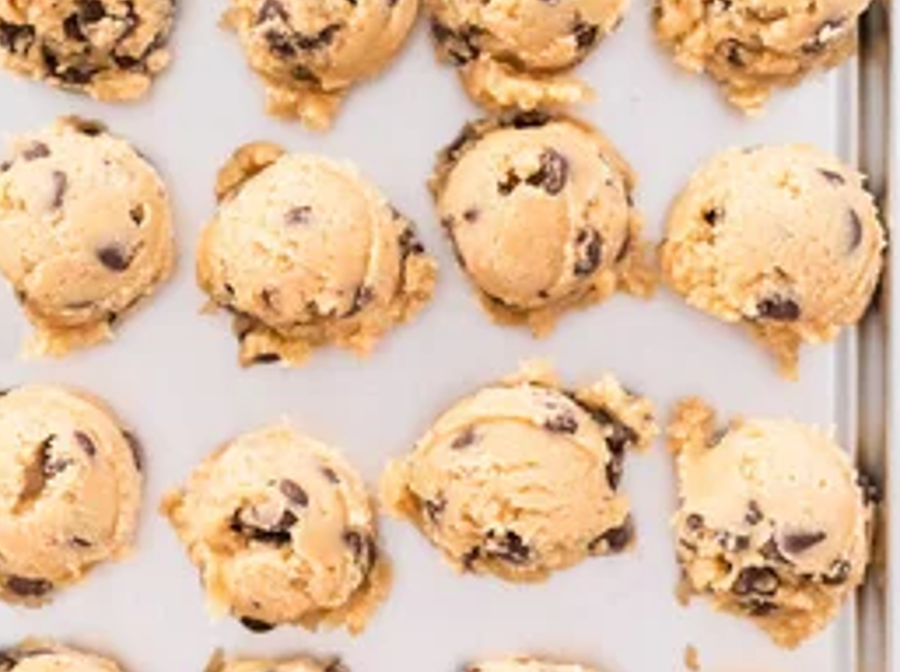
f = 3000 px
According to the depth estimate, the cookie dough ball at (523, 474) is 58.2 cm from the camera.
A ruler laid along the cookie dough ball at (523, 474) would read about 5.4 cm.
